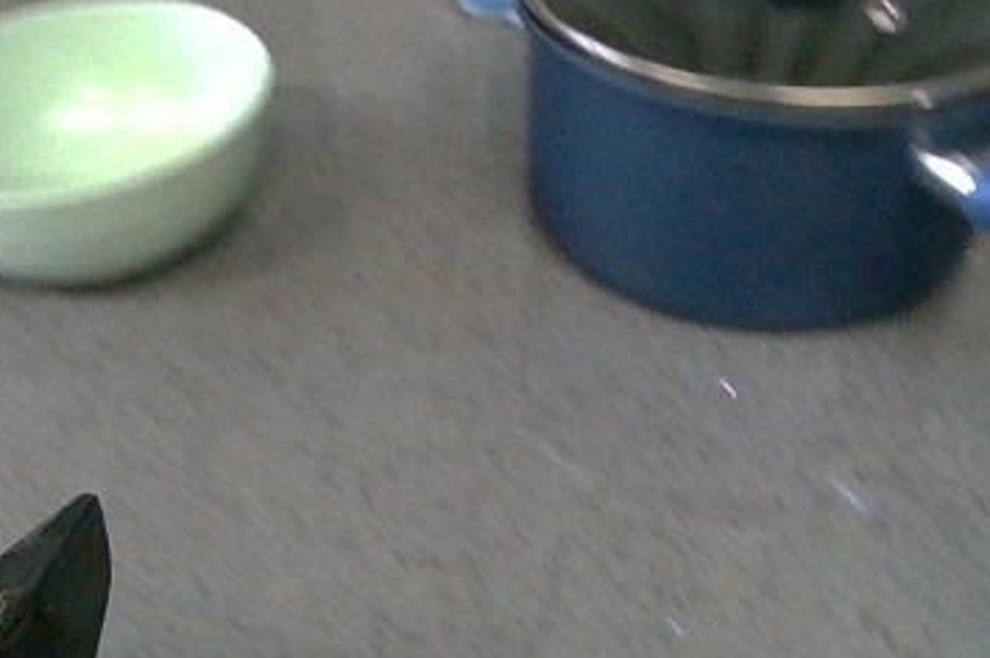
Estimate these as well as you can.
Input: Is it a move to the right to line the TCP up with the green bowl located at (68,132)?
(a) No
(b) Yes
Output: a
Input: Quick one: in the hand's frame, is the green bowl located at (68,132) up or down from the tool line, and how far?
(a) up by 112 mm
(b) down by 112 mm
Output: b
